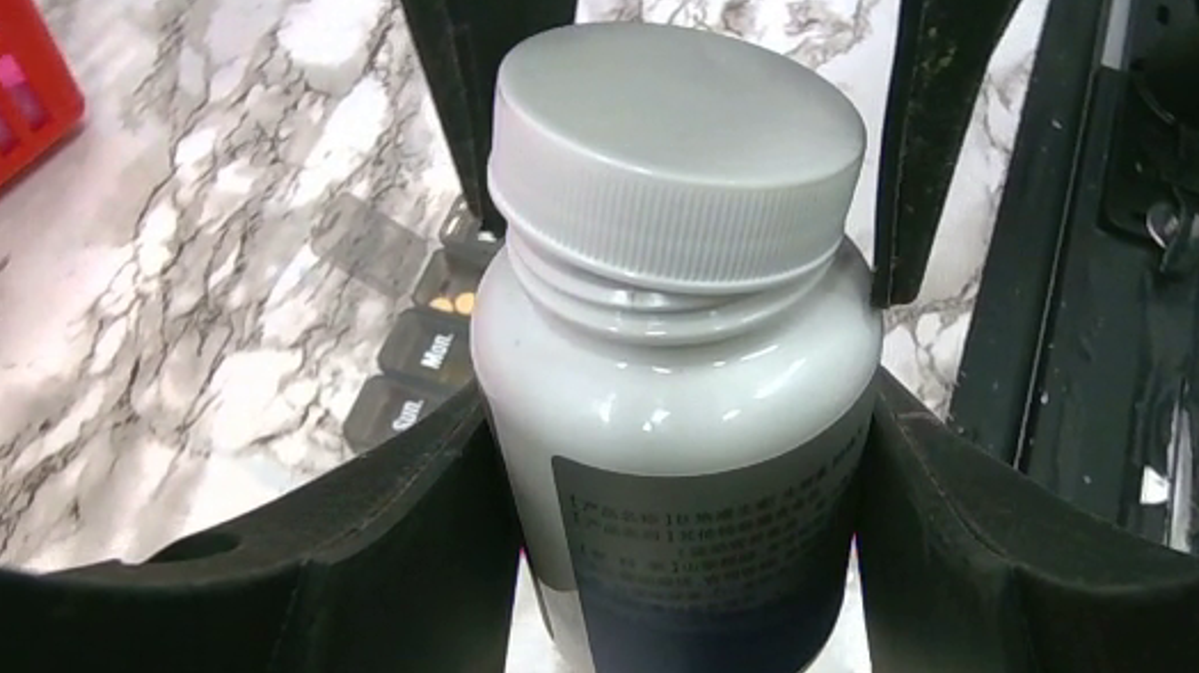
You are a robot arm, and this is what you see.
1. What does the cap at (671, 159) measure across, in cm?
Just about 3.6 cm.
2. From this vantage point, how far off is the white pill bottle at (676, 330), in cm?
Close to 8.9 cm.
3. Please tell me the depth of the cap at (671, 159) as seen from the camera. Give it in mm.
The camera is 80 mm from the cap at (671, 159).
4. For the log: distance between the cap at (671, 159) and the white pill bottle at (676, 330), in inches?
About 0.7 in, straight-line.
